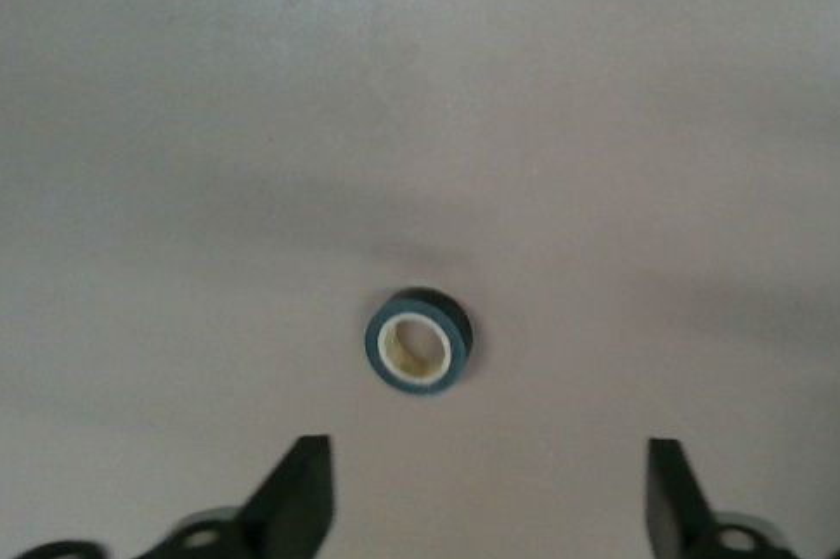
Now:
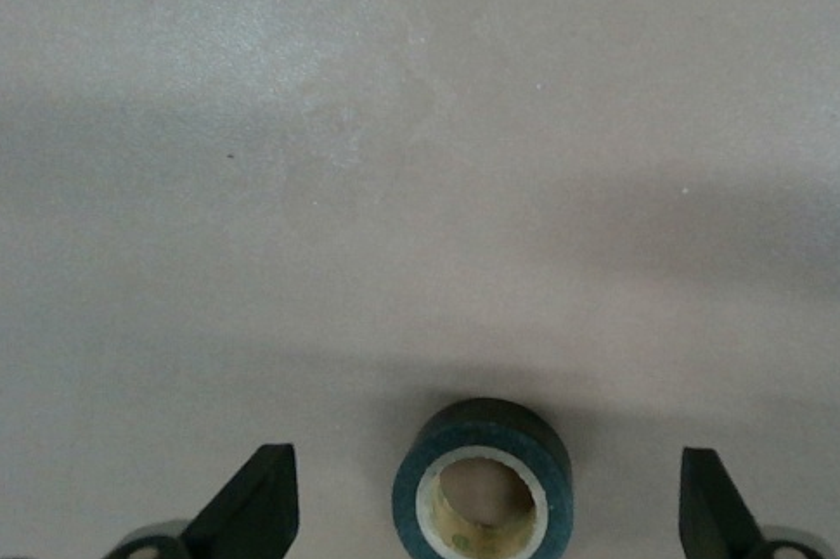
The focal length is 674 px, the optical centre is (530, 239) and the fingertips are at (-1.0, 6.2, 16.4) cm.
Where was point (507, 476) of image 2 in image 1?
[433, 330]
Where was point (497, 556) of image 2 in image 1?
[424, 375]
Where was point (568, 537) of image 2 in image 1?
[462, 366]
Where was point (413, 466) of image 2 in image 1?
[376, 320]
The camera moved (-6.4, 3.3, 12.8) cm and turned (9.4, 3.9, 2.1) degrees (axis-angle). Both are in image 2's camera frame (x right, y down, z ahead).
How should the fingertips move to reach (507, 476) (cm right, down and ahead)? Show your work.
Same point in image 1: (433, 330)
Lens distortion: small
Without the rotation = (433, 330) rotated by (-9.4, -3.9, -2.1) degrees = (387, 453)
Parallax in x = 387 - 507 = -120 px
Pixels from centre = 387 - 530 = -143 px
Depth = (focal length * move right - pixels from centre * move ahead) / parallax = (674 * (-6.4) - (-143) * 12.8) / (-120) = (-4313.6 - (-1830.4)) / (-120) = -2483.2 / (-120) = 20.7 cm
Right of the camera = (x - centre x) * depth / focal length = (507 - 530) * 20.7 / 674 = -0.7 cm
Down from the camera = (y - centre y) * depth / focal length = (476 - 239) * 20.7 / 674 = 7.3 cm
From the fingertips = (right, down, depth) - fingertips = (-0.7, 7.3, 20.7) - (-1.0, 6.2, 16.4) = (0.3, 1.1, 4.3) cm
Between the fingers? no
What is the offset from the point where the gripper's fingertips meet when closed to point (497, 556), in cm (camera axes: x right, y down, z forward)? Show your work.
Same point in image 1: (424, 375)
Lens distortion: small
Without the rotation = (424, 375) rotated by (-9.4, -3.9, -2.1) degrees = (377, 503)
Parallax in x = 377 - 497 = -120 px
Pixels from centre = 377 - 530 = -153 px
Depth = (focal length * move right - pixels from centre * move ahead) / parallax = (674 * (-6.4) - (-153) * 12.8) / (-120) = (-4313.6 - (-1958.4)) / (-120) = -2355.2 / (-120) = 19.6 cm
Right of the camera = (x - centre x) * depth / focal length = (497 - 530) * 19.6 / 674 = -1.0 cm
Down from the camera = (y - centre y) * depth / focal length = (556 - 239) * 19.6 / 674 = 9.2 cm
From the fingertips = (right, down, depth) - fingertips = (-1.0, 9.2, 19.6) - (-1.0, 6.2, 16.4) = (0.0, 3.0, 3.2) cm
Between the fingers? no
